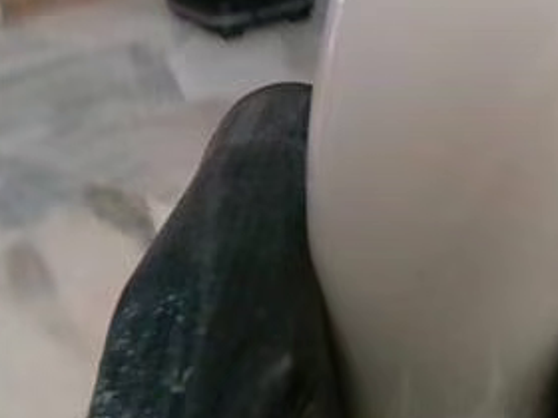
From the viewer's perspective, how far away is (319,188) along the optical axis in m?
0.06

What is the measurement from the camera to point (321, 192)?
6.1 centimetres

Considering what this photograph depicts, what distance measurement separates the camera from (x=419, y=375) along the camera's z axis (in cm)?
6.5

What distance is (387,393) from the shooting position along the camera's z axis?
6.6cm

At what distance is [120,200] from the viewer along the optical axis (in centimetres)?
128.1

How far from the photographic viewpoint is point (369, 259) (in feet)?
0.20

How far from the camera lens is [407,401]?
0.07 meters

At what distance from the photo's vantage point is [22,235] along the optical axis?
122.8 cm

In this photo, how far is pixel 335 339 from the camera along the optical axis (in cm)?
6.5
